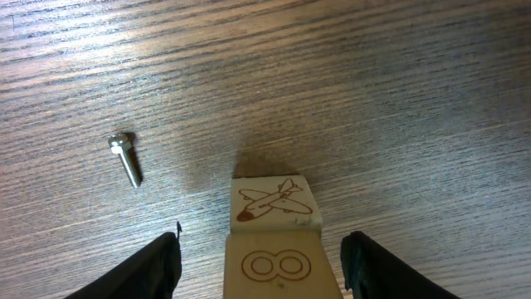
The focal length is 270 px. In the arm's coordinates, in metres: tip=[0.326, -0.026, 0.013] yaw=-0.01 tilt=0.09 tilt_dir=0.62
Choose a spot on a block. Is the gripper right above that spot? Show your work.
Block: at (277, 266)
Spot straight below the gripper: (259, 203)
Gap right in the image ≈ 0.003 m
Gap up in the image ≈ 0.010 m (measured parallel to the ground, though from here the point appears below the landing spot)
Image right, in the arm's axes = (cos(yaw), sin(yaw)) = (cos(-0.01), sin(-0.01)) = (1.000, -0.010)
Image up, in the arm's axes = (-sin(yaw), cos(yaw)) = (0.010, 1.000)
Move = gap right * image right + gap up * image up = 0.003 * (1.000, -0.010) + 0.010 * (0.010, 1.000) = (0.003, 0.010) m
Goal = tip + move = (0.326, -0.026) + (0.003, 0.010) = (0.329, -0.016) m
Length of the move = sqrt(0.003^2 + 0.010^2) = 0.010 m
Lined up (within 0.02 m)? 0.010 < 0.02, so yes
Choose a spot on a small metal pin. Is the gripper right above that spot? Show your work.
Small metal pin: at (120, 145)
Spot straight below the gripper: (259, 203)
Gap right in the image ≈ -0.050 m
Gap up in the image ≈ 0.031 m
Image right, in the arm's axes = (cos(yaw), sin(yaw)) = (cos(-0.01), sin(-0.01)) = (1.000, -0.010)
Image up, in the arm's axes = (-sin(yaw), cos(yaw)) = (0.010, 1.000)
Move = gap right * image right + gap up * image up = -0.050 * (1.000, -0.010) + 0.031 * (0.010, 1.000) = (-0.050, 0.032) m
Goal = tip + move = (0.326, -0.026) + (-0.050, 0.032) = (0.276, 0.006) m
Length of the move = sqrt((-0.050)^2 + 0.032^2) = 0.059 m
Lined up (within 0.02 m)? 0.059 >= 0.02, so no
